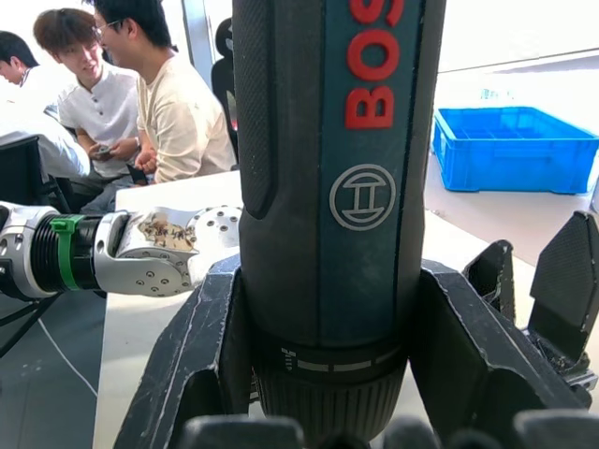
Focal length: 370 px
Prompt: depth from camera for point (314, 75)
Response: 0.056m

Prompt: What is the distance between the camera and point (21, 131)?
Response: 1.034m

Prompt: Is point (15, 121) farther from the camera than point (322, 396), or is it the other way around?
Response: point (15, 121)

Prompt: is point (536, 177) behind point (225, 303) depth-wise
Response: yes

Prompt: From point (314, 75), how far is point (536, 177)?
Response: 0.557m

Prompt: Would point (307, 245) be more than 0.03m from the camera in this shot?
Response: yes

